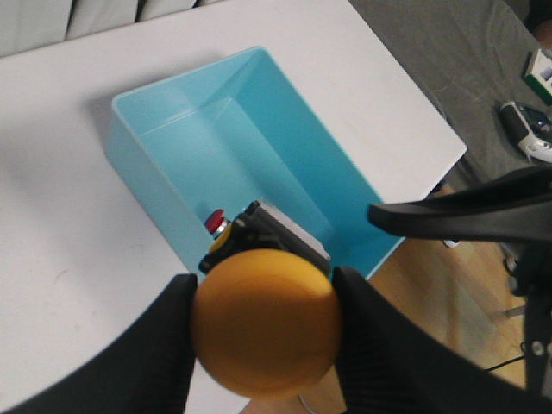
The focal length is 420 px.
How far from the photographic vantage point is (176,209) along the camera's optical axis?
0.44 m

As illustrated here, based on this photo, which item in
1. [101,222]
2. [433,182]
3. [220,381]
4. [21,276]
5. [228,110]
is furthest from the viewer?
[433,182]

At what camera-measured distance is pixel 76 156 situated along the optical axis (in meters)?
0.50

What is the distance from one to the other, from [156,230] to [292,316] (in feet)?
1.41

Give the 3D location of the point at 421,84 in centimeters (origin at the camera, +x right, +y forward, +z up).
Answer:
(32.2, 94.3, 23.0)

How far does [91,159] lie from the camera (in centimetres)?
50.3

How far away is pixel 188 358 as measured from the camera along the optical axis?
0.10m

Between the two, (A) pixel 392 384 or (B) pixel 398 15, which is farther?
(B) pixel 398 15

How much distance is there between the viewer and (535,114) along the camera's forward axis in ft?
3.50

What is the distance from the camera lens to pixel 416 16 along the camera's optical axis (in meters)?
1.06

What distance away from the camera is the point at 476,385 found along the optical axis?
68 mm

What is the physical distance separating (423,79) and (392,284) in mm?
882

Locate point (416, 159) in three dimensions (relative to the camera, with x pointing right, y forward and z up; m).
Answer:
(0.268, 0.813, 0.053)

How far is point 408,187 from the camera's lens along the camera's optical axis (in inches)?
30.23

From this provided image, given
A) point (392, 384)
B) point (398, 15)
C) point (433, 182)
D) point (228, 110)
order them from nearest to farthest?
point (392, 384)
point (228, 110)
point (433, 182)
point (398, 15)

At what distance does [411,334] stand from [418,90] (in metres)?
0.91

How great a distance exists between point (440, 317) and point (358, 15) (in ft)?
3.99

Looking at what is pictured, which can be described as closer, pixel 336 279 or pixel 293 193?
pixel 336 279

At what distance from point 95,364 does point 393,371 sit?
5.3 centimetres

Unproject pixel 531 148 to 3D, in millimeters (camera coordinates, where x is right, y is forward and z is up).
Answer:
(602, 1005, 92)

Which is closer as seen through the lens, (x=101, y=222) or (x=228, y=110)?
(x=101, y=222)

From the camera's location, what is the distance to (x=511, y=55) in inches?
49.48

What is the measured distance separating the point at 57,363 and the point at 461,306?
1.65 metres
